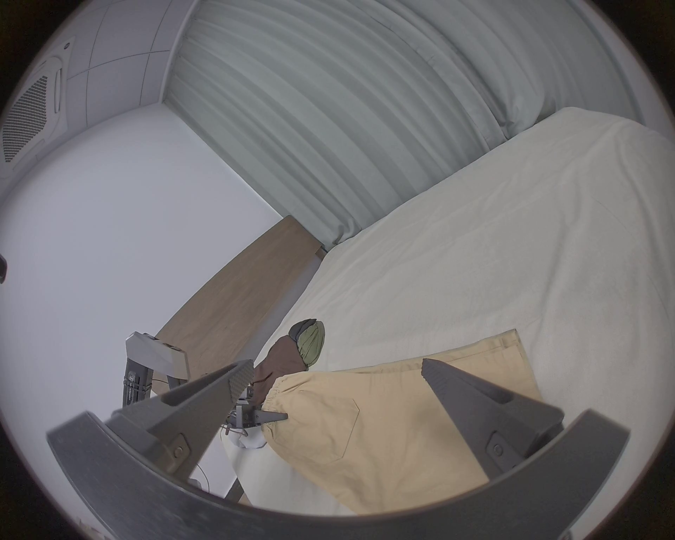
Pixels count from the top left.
Pixel (396, 190) has a depth from the camera of 109 cm.
Pixel (415, 295) appears at a camera distance of 42 cm.
Relative to the camera, pixel (212, 320) sits at a depth of 86 cm.
The range from the camera to pixel (405, 168) is 95 cm.
